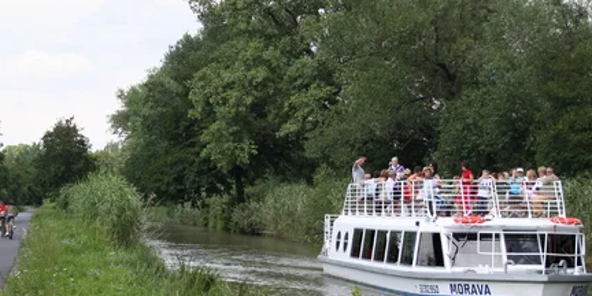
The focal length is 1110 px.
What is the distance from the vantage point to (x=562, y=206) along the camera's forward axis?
26.3 metres

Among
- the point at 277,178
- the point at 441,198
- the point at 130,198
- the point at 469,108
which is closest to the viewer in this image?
the point at 441,198

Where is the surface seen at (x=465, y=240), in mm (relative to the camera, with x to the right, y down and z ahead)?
(3964, 2174, 26361)

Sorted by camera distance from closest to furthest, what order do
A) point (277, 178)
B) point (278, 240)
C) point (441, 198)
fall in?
point (441, 198) < point (278, 240) < point (277, 178)

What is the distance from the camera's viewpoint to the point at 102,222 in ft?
102

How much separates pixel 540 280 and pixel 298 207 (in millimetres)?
25977

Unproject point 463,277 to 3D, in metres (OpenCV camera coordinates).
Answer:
(3.81, 2.95, 25.56)

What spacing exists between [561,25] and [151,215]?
1712 centimetres

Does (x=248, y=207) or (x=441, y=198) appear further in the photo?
(x=248, y=207)

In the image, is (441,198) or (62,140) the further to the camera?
(62,140)

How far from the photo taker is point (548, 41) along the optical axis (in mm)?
40500

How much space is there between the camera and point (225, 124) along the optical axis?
5738 centimetres

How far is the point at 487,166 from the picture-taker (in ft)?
145

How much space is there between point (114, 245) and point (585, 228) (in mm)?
14817

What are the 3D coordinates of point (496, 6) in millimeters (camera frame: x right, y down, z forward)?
(7603, -5381, 42880)

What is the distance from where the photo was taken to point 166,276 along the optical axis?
726 inches

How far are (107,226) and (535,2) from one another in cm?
1952

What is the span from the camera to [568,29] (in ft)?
134

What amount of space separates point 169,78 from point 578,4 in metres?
36.6

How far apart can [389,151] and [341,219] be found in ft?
52.4

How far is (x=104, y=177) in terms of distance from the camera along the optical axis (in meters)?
35.9

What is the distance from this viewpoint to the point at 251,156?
61.5 meters

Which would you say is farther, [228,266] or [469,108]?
[469,108]
